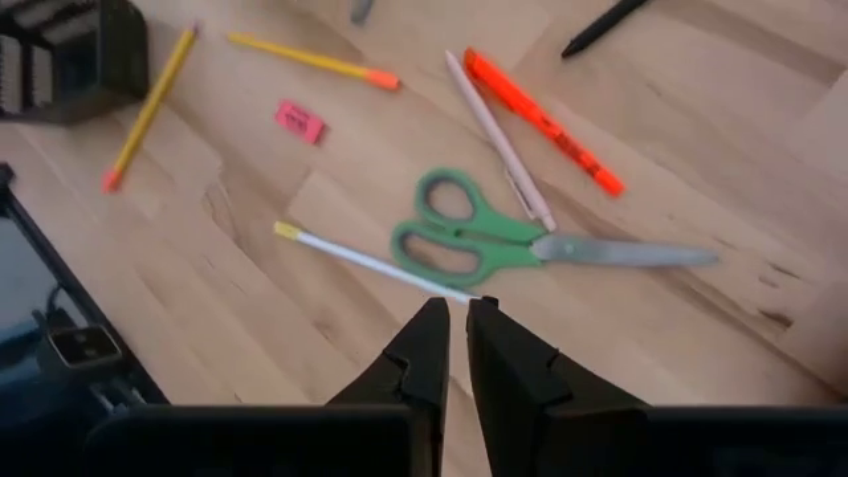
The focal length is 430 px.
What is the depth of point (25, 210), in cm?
46.2
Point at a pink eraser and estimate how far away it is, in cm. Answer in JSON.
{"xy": [301, 122], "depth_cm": 33.7}
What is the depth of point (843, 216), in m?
0.224
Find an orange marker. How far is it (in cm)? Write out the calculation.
Position in the image: (543, 122)
Edges: (463, 55), (622, 191)
Apparent size = √((622 − 463)² + (191 − 55)²) = 209 px
Real size ≈ 13.9 cm
Distance from the camera = focal length × real size ÷ apparent size = 430 × 13.9 ÷ 209 = 28.6 cm
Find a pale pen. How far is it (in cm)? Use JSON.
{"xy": [497, 135], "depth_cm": 28.4}
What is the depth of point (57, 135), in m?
0.450
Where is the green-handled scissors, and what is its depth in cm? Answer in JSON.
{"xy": [497, 241], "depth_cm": 27.9}
